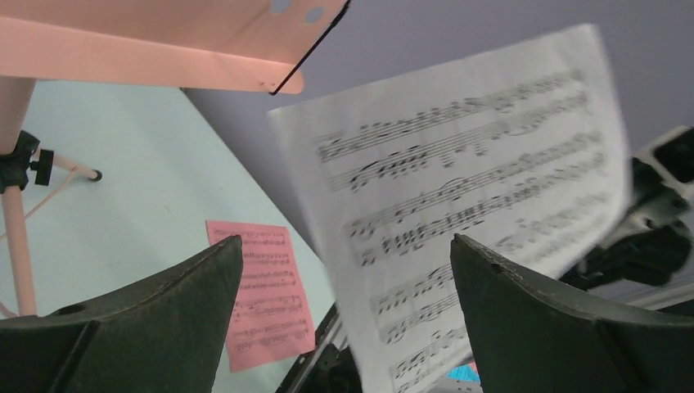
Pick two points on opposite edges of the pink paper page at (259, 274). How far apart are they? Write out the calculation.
Real size ≈ 29.2 cm
Opposite edges: (251, 224), (274, 360)
Apparent size = √((274 - 251)² + (360 - 224)²) = 138 px
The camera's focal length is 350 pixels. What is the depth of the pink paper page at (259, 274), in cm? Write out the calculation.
Depth = focal length · real size / apparent size = 350 · 29.2 / 138 = 74.1 cm
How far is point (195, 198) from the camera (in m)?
0.730
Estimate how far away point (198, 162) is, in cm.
78.7
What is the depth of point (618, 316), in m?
0.062
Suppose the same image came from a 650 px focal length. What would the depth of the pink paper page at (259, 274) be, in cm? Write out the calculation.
Depth = focal length · real size / apparent size = 650 · 29.2 / 138 = 137.5 cm
